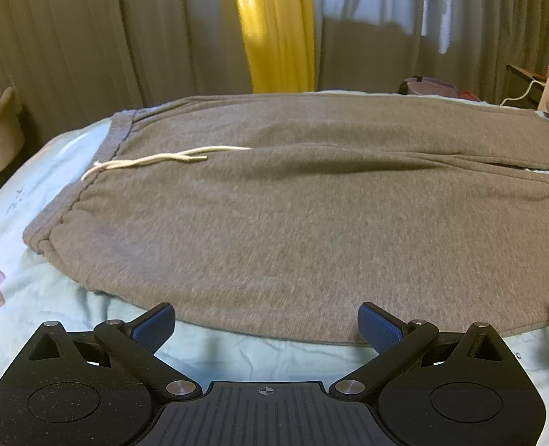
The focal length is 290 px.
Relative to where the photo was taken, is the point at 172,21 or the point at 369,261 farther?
the point at 172,21

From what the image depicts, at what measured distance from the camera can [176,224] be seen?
274 millimetres

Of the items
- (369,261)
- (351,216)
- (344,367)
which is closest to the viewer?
(344,367)

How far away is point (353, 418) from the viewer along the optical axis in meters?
0.049

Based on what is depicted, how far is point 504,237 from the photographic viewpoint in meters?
0.206

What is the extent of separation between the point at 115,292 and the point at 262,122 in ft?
0.957

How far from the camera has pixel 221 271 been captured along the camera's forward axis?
230mm

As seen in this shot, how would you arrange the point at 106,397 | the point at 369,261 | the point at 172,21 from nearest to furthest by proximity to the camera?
the point at 106,397
the point at 369,261
the point at 172,21

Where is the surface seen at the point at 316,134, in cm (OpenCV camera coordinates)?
(5.2, -11.0, 34.3)

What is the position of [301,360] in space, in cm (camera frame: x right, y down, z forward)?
(1.9, 9.2, 17.5)

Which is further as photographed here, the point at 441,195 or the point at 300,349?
the point at 441,195

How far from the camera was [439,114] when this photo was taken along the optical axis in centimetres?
30.9

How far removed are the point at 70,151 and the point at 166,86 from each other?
0.742 meters

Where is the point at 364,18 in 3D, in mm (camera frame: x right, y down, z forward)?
(378, -853, 928)

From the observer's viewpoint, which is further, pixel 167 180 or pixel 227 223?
pixel 167 180

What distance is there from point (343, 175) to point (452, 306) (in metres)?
0.169

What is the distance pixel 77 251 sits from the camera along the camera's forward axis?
238 millimetres

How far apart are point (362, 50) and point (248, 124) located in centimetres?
96.1

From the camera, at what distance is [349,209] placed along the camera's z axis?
26.2 cm

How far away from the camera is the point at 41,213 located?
289 millimetres

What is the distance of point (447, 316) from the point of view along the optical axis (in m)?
0.175

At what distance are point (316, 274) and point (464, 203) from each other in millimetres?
163

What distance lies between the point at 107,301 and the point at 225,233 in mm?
125
